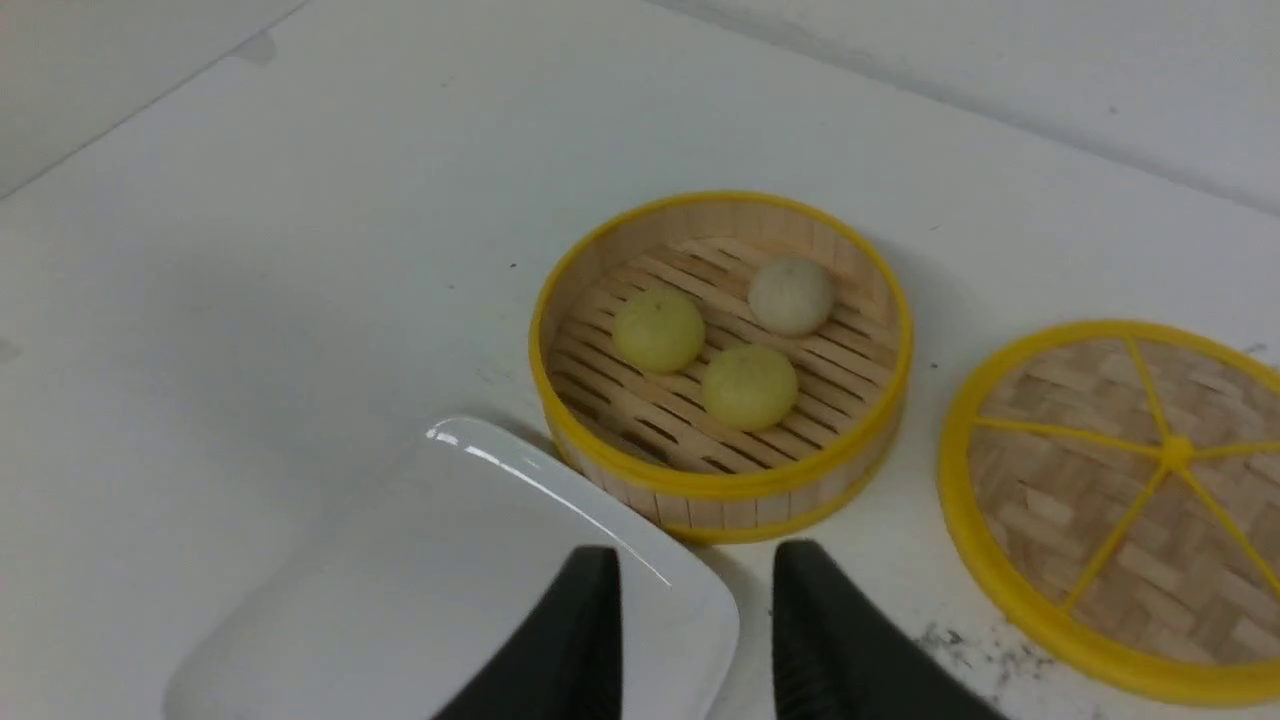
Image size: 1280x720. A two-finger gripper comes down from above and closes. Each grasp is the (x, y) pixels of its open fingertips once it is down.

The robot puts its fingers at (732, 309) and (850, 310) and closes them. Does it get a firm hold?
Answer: Yes

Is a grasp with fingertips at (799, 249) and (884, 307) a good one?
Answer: No

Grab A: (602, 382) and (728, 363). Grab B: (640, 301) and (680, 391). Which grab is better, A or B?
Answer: B

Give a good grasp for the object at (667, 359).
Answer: [[599, 353], [722, 333]]

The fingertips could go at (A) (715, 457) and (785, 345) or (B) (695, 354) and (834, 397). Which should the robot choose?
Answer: A

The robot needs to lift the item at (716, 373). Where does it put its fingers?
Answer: [[686, 401], [814, 396]]

